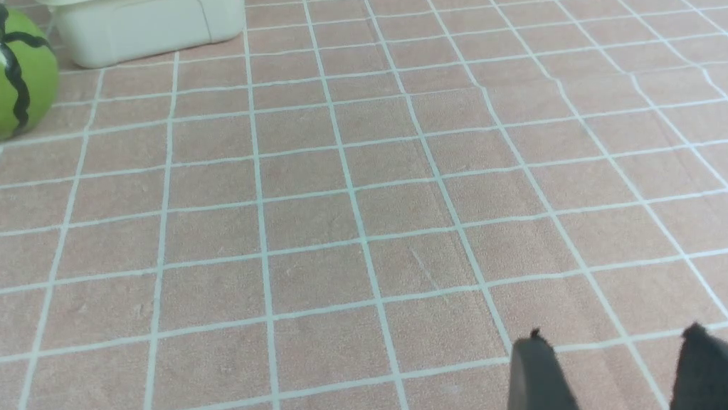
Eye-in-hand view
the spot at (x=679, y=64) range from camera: 41.2 centimeters
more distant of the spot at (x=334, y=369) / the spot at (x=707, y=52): the spot at (x=707, y=52)
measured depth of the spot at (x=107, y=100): 42.0 centimeters
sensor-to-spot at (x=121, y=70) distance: 45.0 centimeters
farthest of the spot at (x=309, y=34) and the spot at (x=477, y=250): the spot at (x=309, y=34)
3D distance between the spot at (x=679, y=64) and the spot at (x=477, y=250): 21.8 centimeters
